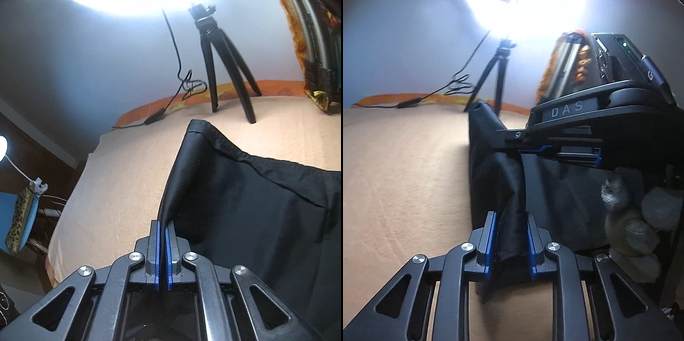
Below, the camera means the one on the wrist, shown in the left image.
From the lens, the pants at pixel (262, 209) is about 0.15 m away.
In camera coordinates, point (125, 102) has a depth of 0.50 m.
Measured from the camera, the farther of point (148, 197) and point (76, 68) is point (76, 68).
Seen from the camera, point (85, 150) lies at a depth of 1.09 m.
